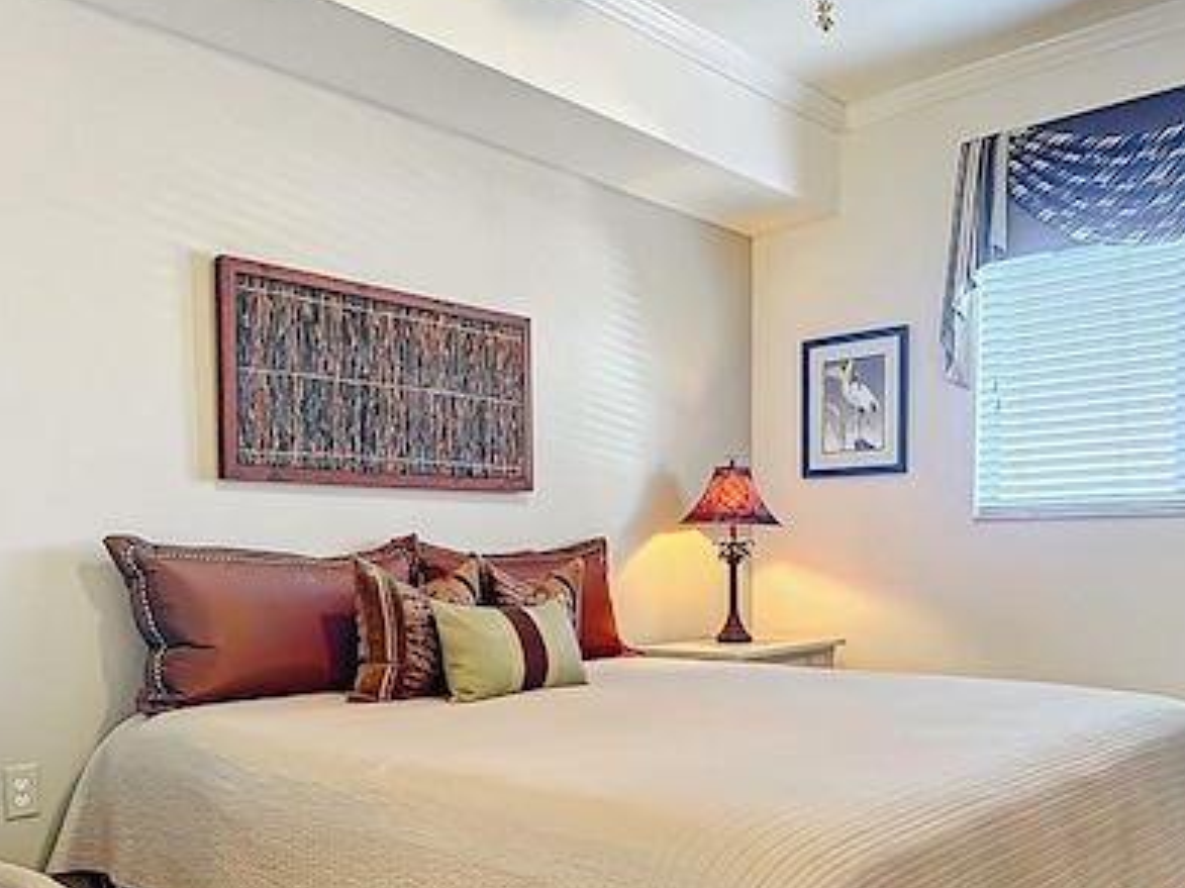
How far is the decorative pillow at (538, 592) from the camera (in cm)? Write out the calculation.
Edge pixels: (481, 579), (581, 579)
True span: about 27.7 cm
Span in the image = 581 - 481 = 100 px
Focal length: about 1070 px
Depth = focal length * true span / span in the image = 1070 * 27.7 / 100 = 296.4 cm
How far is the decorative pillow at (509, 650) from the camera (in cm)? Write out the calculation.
Edge pixels: (438, 650), (581, 650)
True span: about 34.9 cm
Span in the image = 581 - 438 = 143 px
Depth = focal length * true span / span in the image = 1070 * 34.9 / 143 = 261.1 cm
